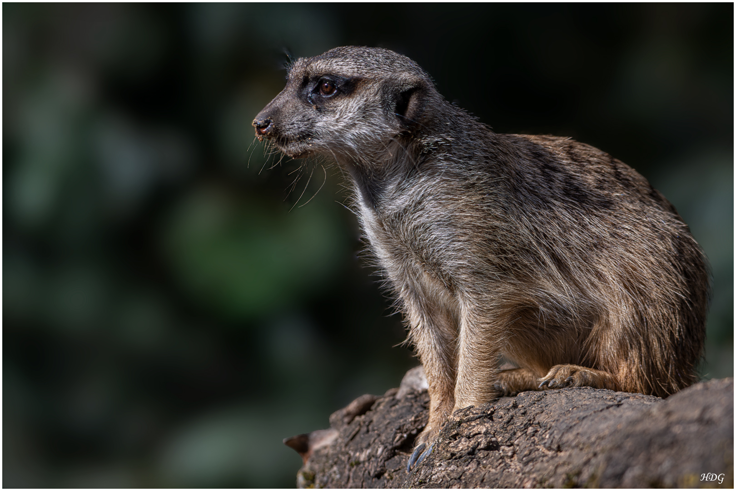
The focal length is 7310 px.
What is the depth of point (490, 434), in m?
3.10
